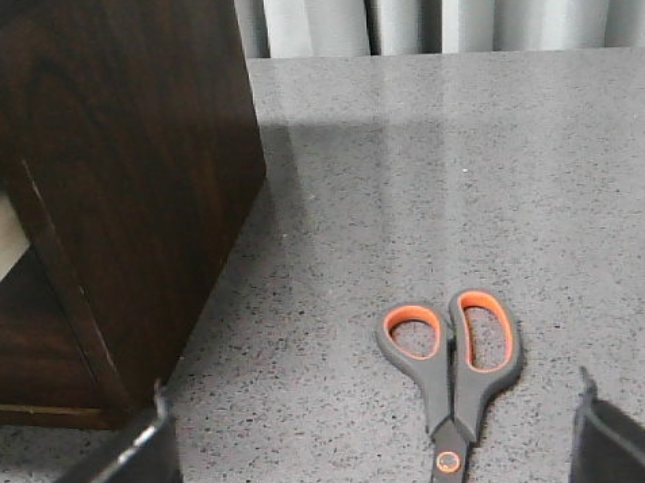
(1) What is the forward (approach-axis) distance from the jaw tips to the scissors? Answer in millimetres. Reply in plain English.
Solution: The approach-axis offset between the TCP and the scissors is 185 mm.
(2) left/right distance from the fingertips to the scissors
Answer in millimetres. Reply in plain English.
Solution: The left/right gap between the gripper fingers and the scissors measures 43 mm right.
